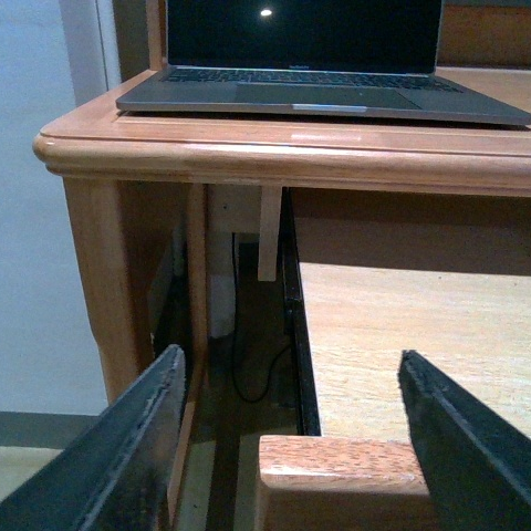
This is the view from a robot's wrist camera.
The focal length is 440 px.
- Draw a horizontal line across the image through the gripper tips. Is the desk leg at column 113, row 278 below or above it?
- The desk leg at column 113, row 278 appears above the gripper tips in the image.
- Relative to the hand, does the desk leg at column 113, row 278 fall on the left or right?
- Easy: left.
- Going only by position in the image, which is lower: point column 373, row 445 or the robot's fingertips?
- Point column 373, row 445 is lower in the image.
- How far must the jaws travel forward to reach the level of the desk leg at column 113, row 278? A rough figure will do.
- 21 centimetres.
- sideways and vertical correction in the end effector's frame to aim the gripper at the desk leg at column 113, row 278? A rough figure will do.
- The gripper should go 11 centimetres to the left and 10 centimetres down.
